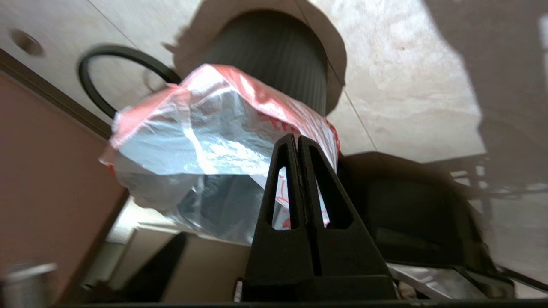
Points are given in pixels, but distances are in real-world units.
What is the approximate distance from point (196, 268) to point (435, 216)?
1.05m

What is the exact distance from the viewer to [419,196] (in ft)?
1.95

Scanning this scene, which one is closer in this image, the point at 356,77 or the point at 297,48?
the point at 297,48

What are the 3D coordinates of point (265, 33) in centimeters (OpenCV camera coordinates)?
(-1.4, -16.3, 36.5)

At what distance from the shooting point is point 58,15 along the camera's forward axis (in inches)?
19.25

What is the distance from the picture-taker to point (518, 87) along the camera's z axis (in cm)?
42.3

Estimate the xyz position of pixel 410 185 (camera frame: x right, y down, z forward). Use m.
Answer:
(0.303, 0.066, 0.619)

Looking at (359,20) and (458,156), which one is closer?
(359,20)

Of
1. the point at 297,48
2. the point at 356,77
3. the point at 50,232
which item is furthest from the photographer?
the point at 50,232

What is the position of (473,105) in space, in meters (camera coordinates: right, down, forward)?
(0.335, -0.086, 0.464)

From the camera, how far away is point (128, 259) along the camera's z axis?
125.4 centimetres

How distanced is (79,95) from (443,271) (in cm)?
86.2

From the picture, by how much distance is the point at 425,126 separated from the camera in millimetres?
523

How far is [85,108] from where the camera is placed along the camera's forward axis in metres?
0.71

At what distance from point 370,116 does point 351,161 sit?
152mm

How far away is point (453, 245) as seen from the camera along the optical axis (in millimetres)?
503

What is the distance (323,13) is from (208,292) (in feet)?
3.86

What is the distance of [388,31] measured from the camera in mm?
394

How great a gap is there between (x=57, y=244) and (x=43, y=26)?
45.2 centimetres

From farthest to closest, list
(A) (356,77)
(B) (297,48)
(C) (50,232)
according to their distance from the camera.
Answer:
(C) (50,232), (A) (356,77), (B) (297,48)

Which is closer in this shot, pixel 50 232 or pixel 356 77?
pixel 356 77

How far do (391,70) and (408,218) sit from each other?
284 millimetres

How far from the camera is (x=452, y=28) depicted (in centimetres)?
37.3
